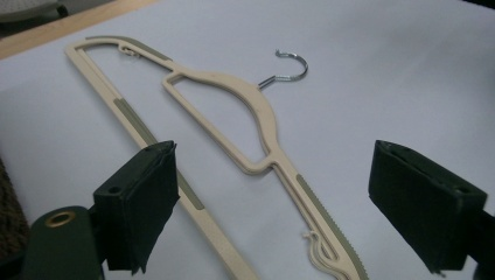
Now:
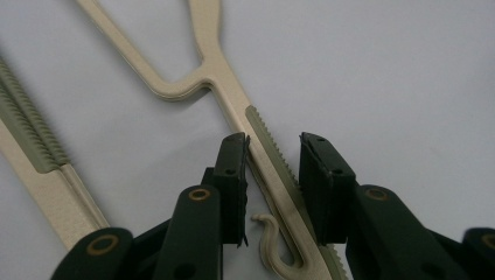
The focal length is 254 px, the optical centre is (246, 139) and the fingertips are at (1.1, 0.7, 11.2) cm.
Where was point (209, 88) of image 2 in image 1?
[272, 167]
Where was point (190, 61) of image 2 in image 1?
[262, 152]
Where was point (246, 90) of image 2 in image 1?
[295, 166]
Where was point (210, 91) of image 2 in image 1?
[273, 169]
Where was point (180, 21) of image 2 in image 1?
[255, 131]
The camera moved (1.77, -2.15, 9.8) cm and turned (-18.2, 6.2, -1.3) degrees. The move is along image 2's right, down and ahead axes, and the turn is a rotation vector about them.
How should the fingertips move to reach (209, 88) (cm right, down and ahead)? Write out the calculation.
In image 1: (272, 167)
Lens distortion: small
Without the rotation = (272, 167) rotated by (18.2, -6.2, 1.3) degrees = (245, 86)
Shift in x = 245 - 209 = 36 px
Pixels from centre = 245 - 246 = -1 px
Depth = (focal length * move right - pixels from centre * move ahead) / shift = (254 * 1.77 - (-1) * 9.8) / 36 = (449.58 - (-9.8)) / 36 = 459.38 / 36 = 12.8 cm
Right of the camera = (x - centre x) * depth / focal length = (209 - 246) * 12.8 / 254 = -1.9 cm
Down from the camera = (y - centre y) * depth / focal length = (88 - 139) * 12.8 / 254 = -2.6 cm
Offset = (right, down, depth) - fingertips = (-1.9, -2.6, 12.8) - (1.1, 0.7, 11.2) = (-3.0, -3.3, 1.6) cm
Between the fingers? no
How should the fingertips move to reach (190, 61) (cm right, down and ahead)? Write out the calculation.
In image 1: (262, 152)
Lens distortion: small
Without the rotation = (262, 152) rotated by (18.2, -6.2, 1.3) degrees = (235, 70)
Shift in x = 235 - 190 = 45 px
Pixels from centre = 235 - 246 = -11 px
Depth = (focal length * move right - pixels from centre * move ahead) / shift = (254 * 1.77 - (-11) * 9.8) / 45 = (449.58 - (-107.8)) / 45 = 557.38 / 45 = 12.4 cm
Right of the camera = (x - centre x) * depth / focal length = (190 - 246) * 12.4 / 254 = -2.7 cm
Down from the camera = (y - centre y) * depth / focal length = (61 - 139) * 12.4 / 254 = -3.8 cm
Offset = (right, down, depth) - fingertips = (-2.7, -3.8, 12.4) - (1.1, 0.7, 11.2) = (-3.8, -4.5, 1.2) cm
Between the fingers? no
